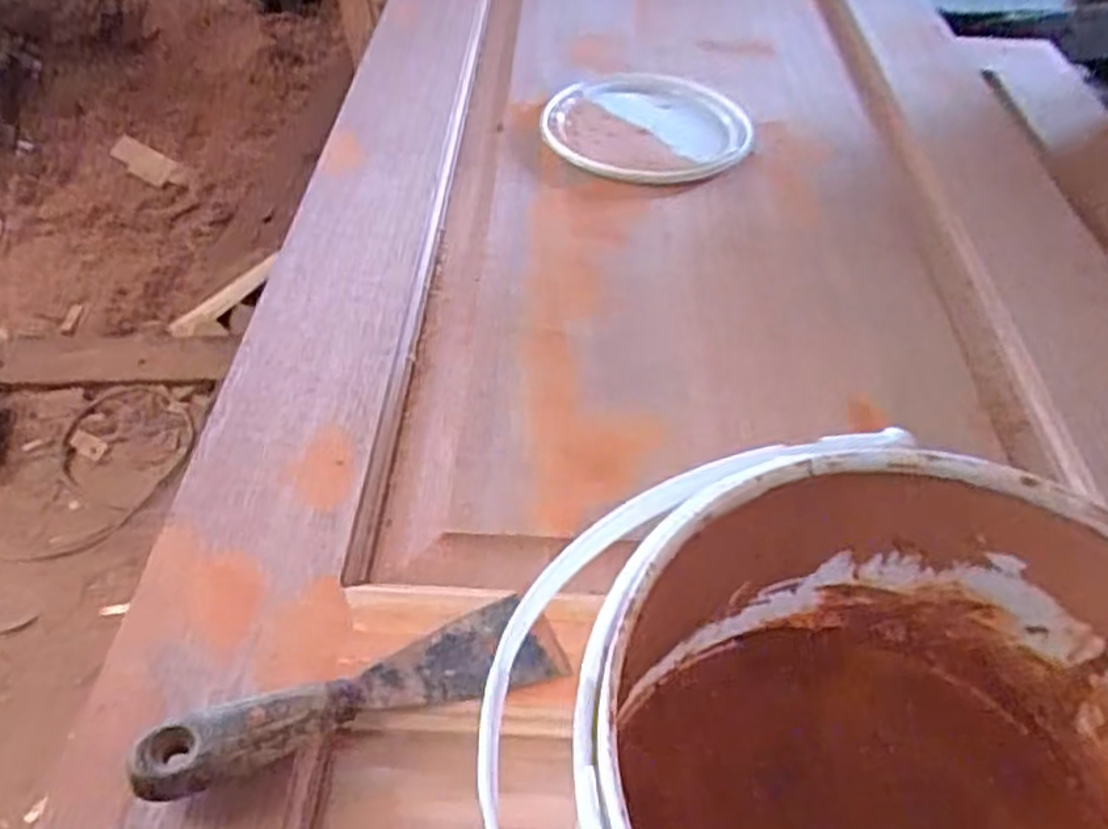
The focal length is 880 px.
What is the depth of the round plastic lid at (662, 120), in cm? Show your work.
Edge pixels: (539, 128), (755, 129)
True size parallel to the image plane ≈ 18.9 cm
Size in the image = √((755 − 539)² + (129 − 128)²) = 216 px
Distance from the camera = focal length × true size / size in the image = 880 × 18.9 / 216 = 77.0 cm
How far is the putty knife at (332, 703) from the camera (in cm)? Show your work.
Edge pixels: (126, 769), (551, 632)
True size parallel to the image plane ≈ 19.7 cm
Size in the image = √((551 − 126)² + (769 − 632)²) = 447 px
Distance from the camera = focal length × true size / size in the image = 880 × 19.7 / 447 = 38.8 cm
